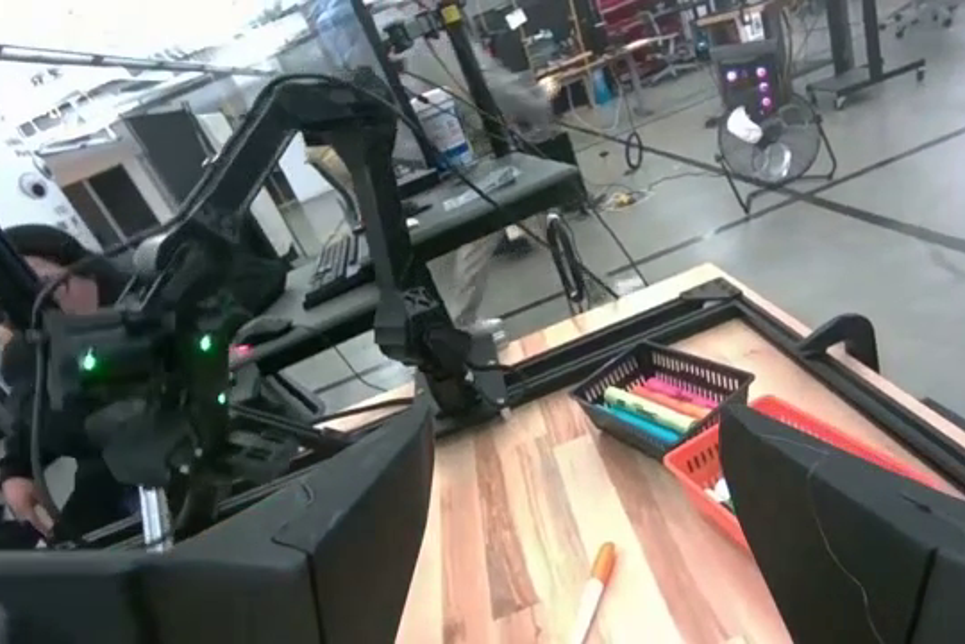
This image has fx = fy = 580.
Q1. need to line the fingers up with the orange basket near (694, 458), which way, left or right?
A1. I'd say right.

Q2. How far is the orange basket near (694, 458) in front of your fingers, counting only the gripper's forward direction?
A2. About 309 mm along the axis.

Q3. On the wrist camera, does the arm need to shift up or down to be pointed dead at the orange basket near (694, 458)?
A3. Down, in the camera frame.

